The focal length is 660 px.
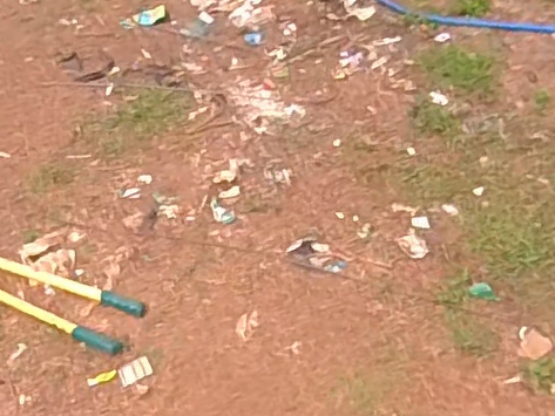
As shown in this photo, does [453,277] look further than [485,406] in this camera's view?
Yes

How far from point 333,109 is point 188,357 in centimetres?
125.3

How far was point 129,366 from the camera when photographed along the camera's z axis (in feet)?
5.652

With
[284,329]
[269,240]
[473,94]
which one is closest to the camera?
[284,329]

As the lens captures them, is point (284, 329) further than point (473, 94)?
No

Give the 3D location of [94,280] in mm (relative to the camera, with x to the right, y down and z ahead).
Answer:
(-556, 221, 1956)

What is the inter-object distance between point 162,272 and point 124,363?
0.333 m

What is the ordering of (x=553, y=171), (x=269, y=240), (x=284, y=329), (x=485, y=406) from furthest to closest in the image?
(x=553, y=171), (x=269, y=240), (x=284, y=329), (x=485, y=406)

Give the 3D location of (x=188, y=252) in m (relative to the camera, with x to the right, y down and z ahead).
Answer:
(-0.278, 0.139, 2.024)

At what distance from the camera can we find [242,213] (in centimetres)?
212.9

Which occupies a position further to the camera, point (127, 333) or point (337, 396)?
point (127, 333)

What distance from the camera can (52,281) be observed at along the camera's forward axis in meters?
1.954

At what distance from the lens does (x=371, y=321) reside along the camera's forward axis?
5.946ft

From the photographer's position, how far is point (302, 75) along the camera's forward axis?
2.793 m

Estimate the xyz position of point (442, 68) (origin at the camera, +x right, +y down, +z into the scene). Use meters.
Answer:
(0.641, -0.543, 2.685)

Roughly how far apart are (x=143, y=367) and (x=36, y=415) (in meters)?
0.295

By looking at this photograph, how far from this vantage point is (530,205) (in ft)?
6.998

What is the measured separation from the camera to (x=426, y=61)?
272.8cm

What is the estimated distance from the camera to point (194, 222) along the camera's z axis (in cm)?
211.6

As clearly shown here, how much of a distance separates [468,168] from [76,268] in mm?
1322

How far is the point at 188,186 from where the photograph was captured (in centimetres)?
223.0

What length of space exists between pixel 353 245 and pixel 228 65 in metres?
1.227

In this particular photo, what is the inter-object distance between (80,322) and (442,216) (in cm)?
114.6
